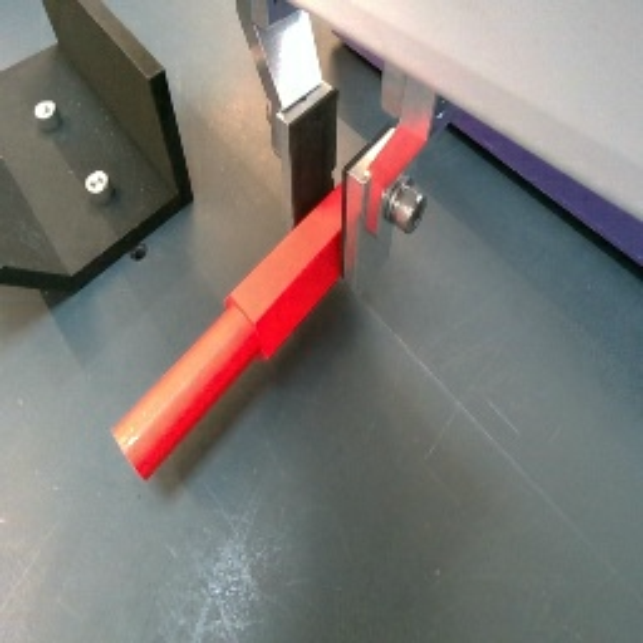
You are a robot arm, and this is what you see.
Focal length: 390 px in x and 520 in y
Along the depth axis, pixel (139, 101) lies beyond pixel (362, 478) by 2 centimetres.
The straight-line distance between pixel (528, 378) and pixel (285, 317) is 9 centimetres.
Given pixel (285, 317) and pixel (496, 81), the farther one from the lens is pixel (285, 317).
The actual distance between pixel (139, 101) and pixel (362, 478) is close to 14 centimetres.
From where the picture was taken, pixel (270, 548) is about 12 centimetres away.
